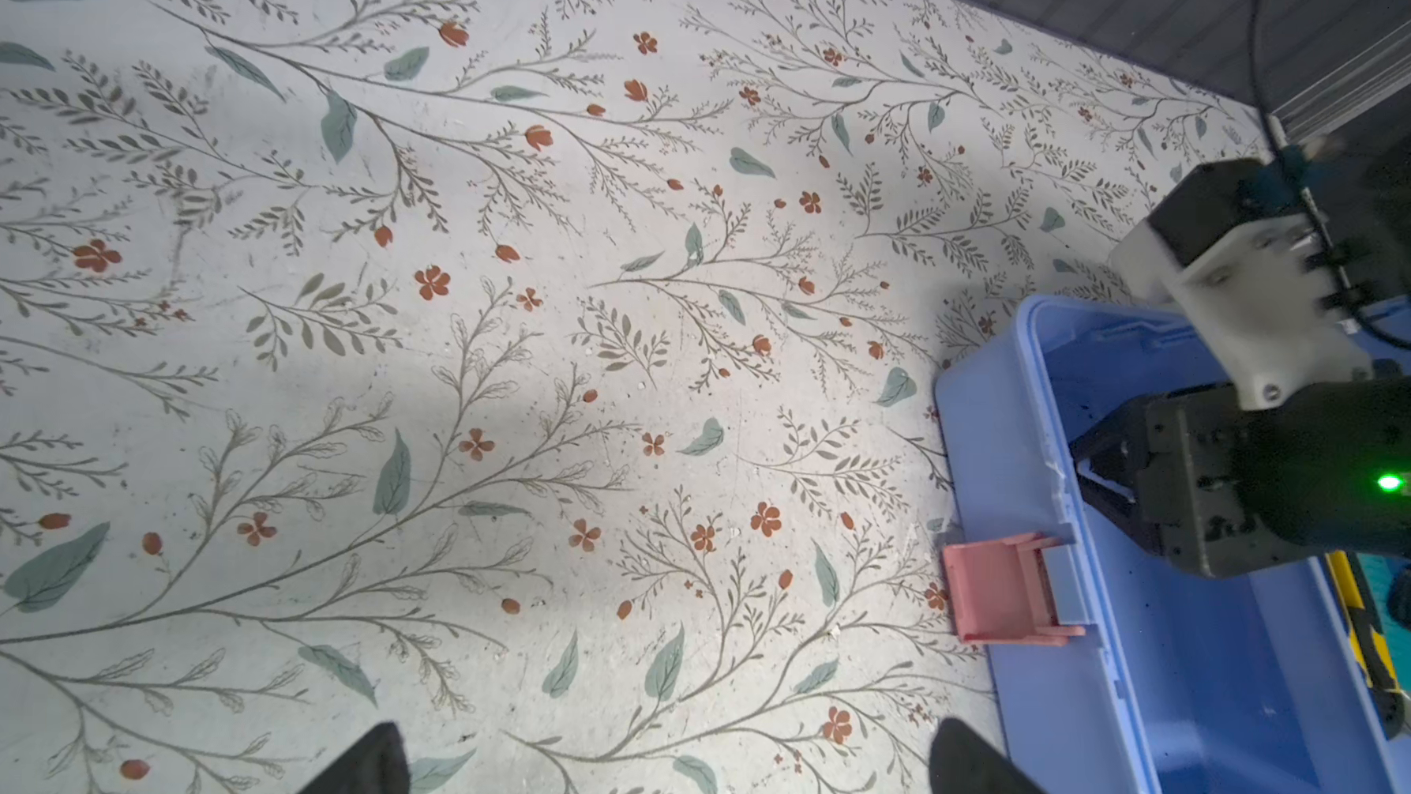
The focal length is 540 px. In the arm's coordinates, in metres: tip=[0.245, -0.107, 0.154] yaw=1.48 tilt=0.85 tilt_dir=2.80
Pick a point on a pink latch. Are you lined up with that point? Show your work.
Pink latch: pixel (1000, 581)
Where the gripper would land, going straight down: (569, 697)
Gap right in the image ≈ 0.205 m
Gap up in the image ≈ 0.046 m
Image right, in the arm's axes = (cos(yaw), sin(yaw)) = (cos(1.48), sin(1.48)) = (0.091, 0.996)
Image up, in the arm's axes = (-sin(yaw), cos(yaw)) = (-0.996, 0.091)
Move = gap right · image right + gap up · image up = 0.205 · (0.091, 0.996) + 0.046 · (-0.996, 0.091) = (-0.027, 0.208) m
Goal = tip + move = (0.245, -0.107) + (-0.027, 0.208) = (0.218, 0.101) m
Length of the move = √((-0.027)² + 0.208²) = 0.210 m
Lined up (within 0.02 m)? 0.210 ≥ 0.02, so no
